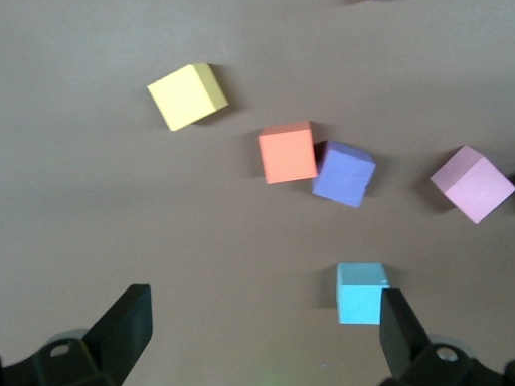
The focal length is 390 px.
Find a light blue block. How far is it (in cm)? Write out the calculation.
Location: (362, 281)
Endpoints: (363, 263), (363, 323)
Apparent size = 323 - 263 = 60 px
Physical size ~ 7.9 cm
Depth = focal length * physical size / apparent size = 390 * 7.9 / 60 = 51.4 cm
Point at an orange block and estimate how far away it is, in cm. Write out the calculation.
Location: (286, 146)
Endpoints: (262, 156), (313, 148)
Apparent size = sqrt((313 - 262)**2 + (156 - 148)**2) = 52 px
Physical size ~ 6.3 cm
Depth = focal length * physical size / apparent size = 390 * 6.3 / 52 = 47.2 cm
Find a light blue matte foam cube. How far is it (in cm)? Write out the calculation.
Location: (346, 167)
Endpoints: (320, 166), (368, 183)
Apparent size = sqrt((368 - 320)**2 + (183 - 166)**2) = 51 px
Physical size ~ 6.2 cm
Depth = focal length * physical size / apparent size = 390 * 6.2 / 51 = 47.4 cm
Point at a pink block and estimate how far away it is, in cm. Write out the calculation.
Location: (470, 181)
Endpoints: (449, 160), (496, 207)
Apparent size = sqrt((496 - 449)**2 + (207 - 160)**2) = 66 px
Physical size ~ 8.1 cm
Depth = focal length * physical size / apparent size = 390 * 8.1 / 66 = 47.9 cm
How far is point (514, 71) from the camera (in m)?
0.49
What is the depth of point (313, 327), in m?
0.60
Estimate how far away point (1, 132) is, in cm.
54.3
